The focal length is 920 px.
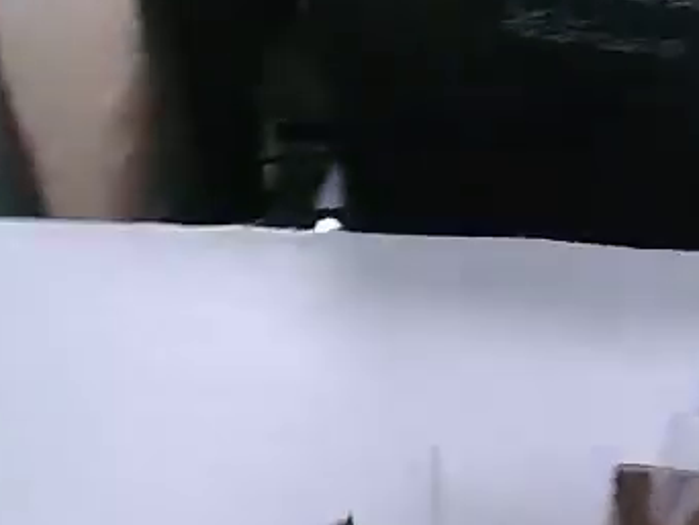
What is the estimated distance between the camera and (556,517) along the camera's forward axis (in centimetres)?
36.5

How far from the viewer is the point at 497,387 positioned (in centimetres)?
43.7

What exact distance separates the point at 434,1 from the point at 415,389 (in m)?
0.253

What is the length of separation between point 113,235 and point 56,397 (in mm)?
147

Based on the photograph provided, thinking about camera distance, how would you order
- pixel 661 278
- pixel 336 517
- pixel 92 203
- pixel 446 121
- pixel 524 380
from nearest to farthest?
pixel 336 517 → pixel 524 380 → pixel 661 278 → pixel 446 121 → pixel 92 203

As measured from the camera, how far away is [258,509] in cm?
37.4

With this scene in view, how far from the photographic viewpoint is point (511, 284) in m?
0.510

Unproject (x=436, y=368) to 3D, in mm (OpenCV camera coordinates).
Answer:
(43, 52, 450)

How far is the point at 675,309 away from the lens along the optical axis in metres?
0.486

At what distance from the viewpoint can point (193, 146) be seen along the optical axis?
1755mm

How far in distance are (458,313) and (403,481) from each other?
127 mm

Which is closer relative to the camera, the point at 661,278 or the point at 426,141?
the point at 661,278

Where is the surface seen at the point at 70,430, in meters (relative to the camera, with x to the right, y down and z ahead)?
(-0.124, 0.075, 0.419)

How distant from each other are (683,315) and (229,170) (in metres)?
1.507

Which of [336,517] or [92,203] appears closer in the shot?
[336,517]

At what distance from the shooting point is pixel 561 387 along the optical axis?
435 mm

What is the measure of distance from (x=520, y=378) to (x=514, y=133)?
0.784ft

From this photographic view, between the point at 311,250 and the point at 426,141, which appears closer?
the point at 311,250

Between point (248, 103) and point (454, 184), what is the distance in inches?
50.43

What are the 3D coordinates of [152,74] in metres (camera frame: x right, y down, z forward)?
(-0.315, -0.300, 1.559)

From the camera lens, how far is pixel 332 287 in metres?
0.512

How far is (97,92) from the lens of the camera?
1355 mm

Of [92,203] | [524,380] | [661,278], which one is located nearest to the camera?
[524,380]
